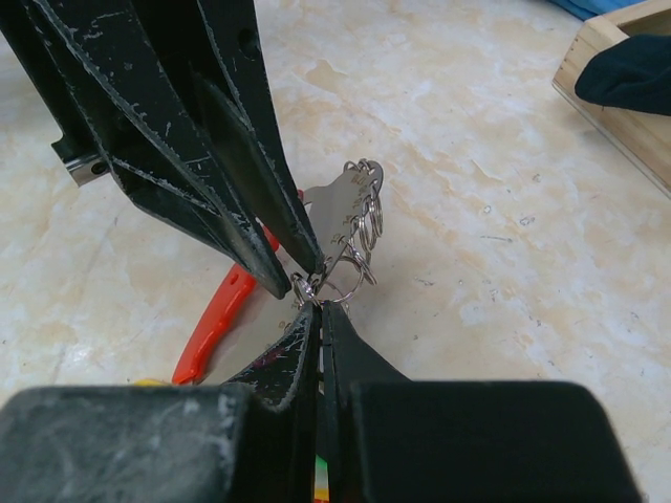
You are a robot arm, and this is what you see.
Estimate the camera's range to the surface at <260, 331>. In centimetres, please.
21.7 cm.
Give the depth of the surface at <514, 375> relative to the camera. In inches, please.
8.3 in.
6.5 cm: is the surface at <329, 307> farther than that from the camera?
Yes.
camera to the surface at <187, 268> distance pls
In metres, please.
0.239 m.
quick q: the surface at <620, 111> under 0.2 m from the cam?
No.
